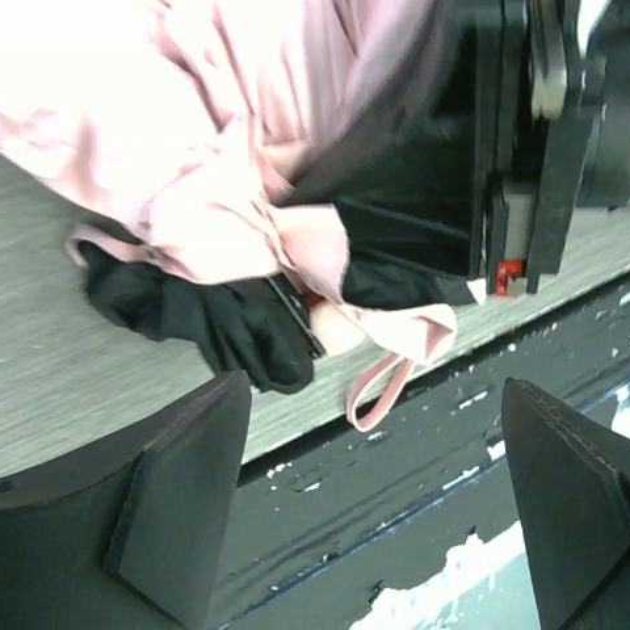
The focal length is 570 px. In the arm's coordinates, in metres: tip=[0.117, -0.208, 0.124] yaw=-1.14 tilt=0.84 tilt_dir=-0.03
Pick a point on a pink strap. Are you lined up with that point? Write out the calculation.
Pink strap: pixel (362, 423)
Going straight down, the gripper lands at: (298, 345)
Offset right in the picture ≈ 0.050 m
Offset up in the picture ≈ -0.053 m
Picture right, in the arm's axes = (cos(yaw), sin(yaw)) = (cos(-1.14), sin(-1.14)) = (0.418, -0.909)
Picture up, in the arm's axes = (-sin(yaw), cos(yaw)) = (0.909, 0.418)
Move = offset right * picture right + offset up * picture up = 0.050 * (0.418, -0.909) + (-0.053) * (0.909, 0.418) = (-0.027, -0.068) m
Target = tip + move = (0.117, -0.208) + (-0.027, -0.068) = (0.090, -0.276) m
Distance to move = sqrt((-0.027)^2 + (-0.068)^2) = 0.073 m
Lined up (within 0.02 m)? 0.073 >= 0.02, so no
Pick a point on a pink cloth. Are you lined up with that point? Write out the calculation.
Pink cloth: pixel (166, 104)
Going straight down, the gripper lands at: (298, 345)
Offset right in the picture ≈ -0.039 m
Offset up in the picture ≈ 0.083 m
Picture right, in the arm's axes = (cos(yaw), sin(yaw)) = (cos(-1.14), sin(-1.14)) = (0.418, -0.909)
Picture up, in the arm's axes = (-sin(yaw), cos(yaw)) = (0.909, 0.418)
Move = offset right * picture right + offset up * picture up = -0.039 * (0.418, -0.909) + 0.083 * (0.909, 0.418) = (0.059, 0.070) m
Target = tip + move = (0.117, -0.208) + (0.059, 0.070) = (0.176, -0.138) m
Distance to move = sqrt(0.059^2 + 0.070^2) = 0.092 m
Lined up (within 0.02 m)? 0.092 >= 0.02, so no
